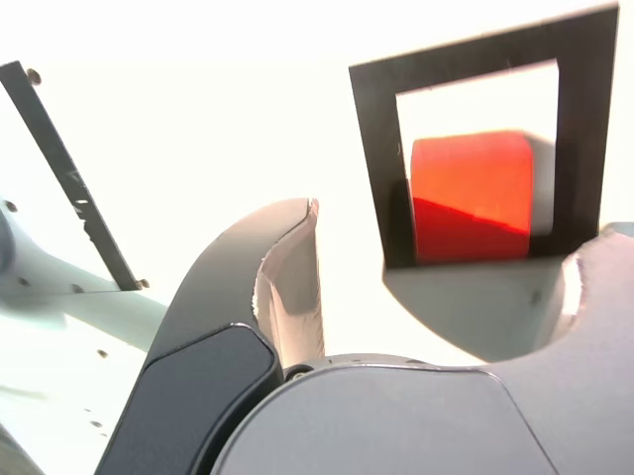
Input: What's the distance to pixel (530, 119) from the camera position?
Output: about 15.6 cm
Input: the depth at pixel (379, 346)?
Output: about 23.5 cm
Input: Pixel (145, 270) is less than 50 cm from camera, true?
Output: yep
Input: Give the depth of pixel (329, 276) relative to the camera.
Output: about 22.0 cm
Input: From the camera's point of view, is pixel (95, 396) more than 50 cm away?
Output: nope
